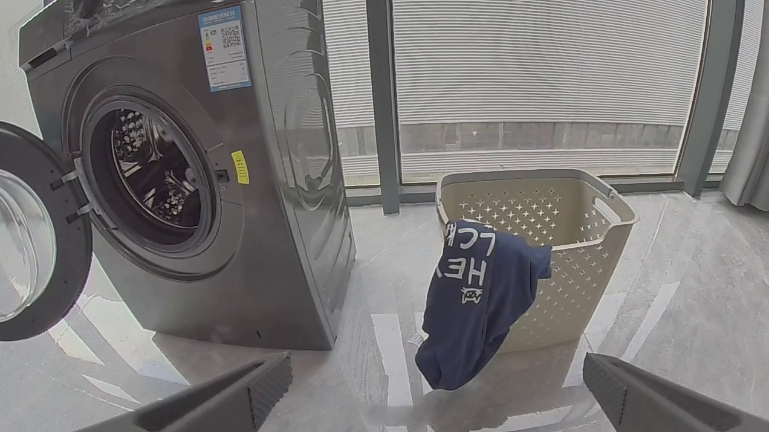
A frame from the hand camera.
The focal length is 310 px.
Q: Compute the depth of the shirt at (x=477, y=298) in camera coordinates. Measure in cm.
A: 47.5 centimetres
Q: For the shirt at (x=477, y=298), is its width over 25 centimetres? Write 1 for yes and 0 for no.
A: 0
